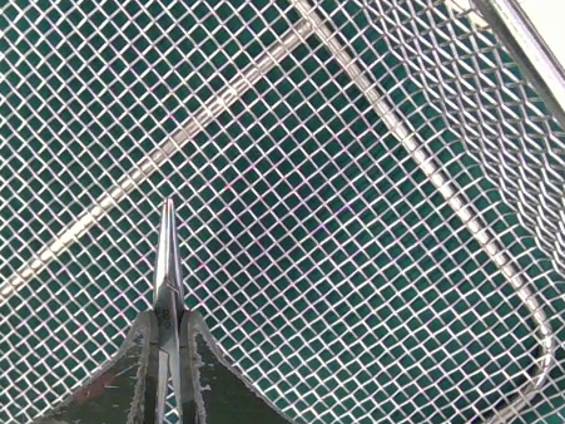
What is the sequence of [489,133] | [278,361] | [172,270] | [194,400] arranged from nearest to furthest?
[194,400] → [172,270] → [489,133] → [278,361]

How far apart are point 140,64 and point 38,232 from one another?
68mm

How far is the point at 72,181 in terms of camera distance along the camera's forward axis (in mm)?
177

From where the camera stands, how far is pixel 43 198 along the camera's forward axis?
17.9cm

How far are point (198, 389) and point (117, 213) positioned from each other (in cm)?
10.8

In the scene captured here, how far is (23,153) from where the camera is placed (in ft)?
0.579

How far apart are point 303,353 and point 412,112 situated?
0.090 m

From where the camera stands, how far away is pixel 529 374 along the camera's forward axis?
20.5 cm

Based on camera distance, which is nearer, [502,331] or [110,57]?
[110,57]

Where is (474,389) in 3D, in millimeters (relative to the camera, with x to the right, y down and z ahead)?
(67, 63, 202)

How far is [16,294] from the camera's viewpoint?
0.181 m

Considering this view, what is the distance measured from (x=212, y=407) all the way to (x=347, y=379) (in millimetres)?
125

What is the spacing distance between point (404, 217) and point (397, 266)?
0.055 feet

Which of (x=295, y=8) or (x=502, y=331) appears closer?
(x=295, y=8)

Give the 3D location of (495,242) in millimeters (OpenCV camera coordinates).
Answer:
(70, 11, 197)

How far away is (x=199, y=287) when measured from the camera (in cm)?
18.8

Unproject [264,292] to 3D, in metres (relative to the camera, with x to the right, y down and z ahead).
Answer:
(-0.007, 0.028, 0.190)

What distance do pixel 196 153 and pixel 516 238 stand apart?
110mm

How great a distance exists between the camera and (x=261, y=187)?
185 millimetres

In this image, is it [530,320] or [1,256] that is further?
[530,320]

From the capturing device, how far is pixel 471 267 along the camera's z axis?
19.7cm

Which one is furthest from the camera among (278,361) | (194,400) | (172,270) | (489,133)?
(278,361)

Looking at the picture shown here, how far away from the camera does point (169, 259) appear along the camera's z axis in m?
0.131
